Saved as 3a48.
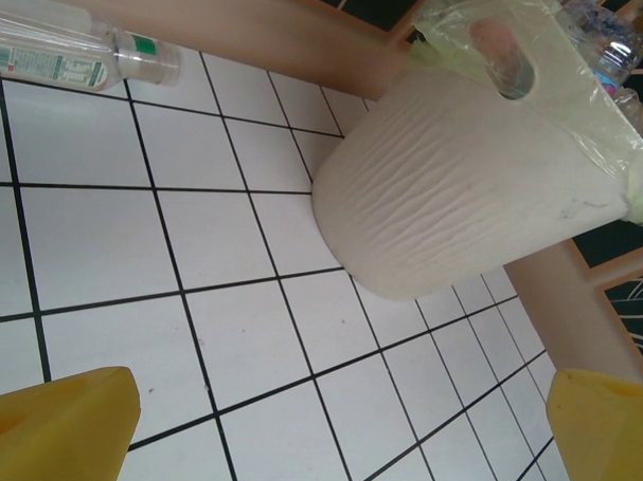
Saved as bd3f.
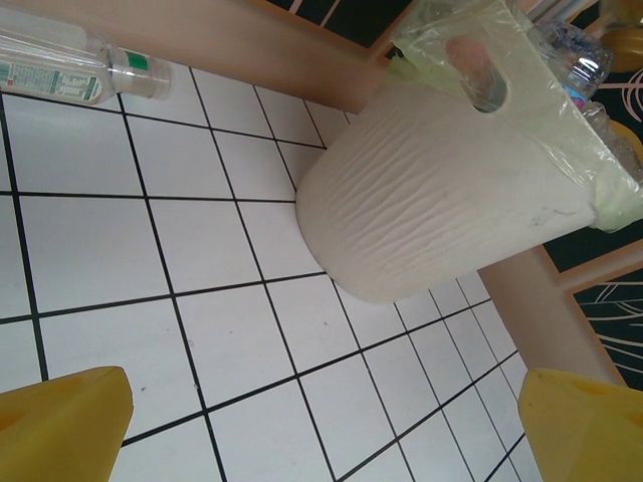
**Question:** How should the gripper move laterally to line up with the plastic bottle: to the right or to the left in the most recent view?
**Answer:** left

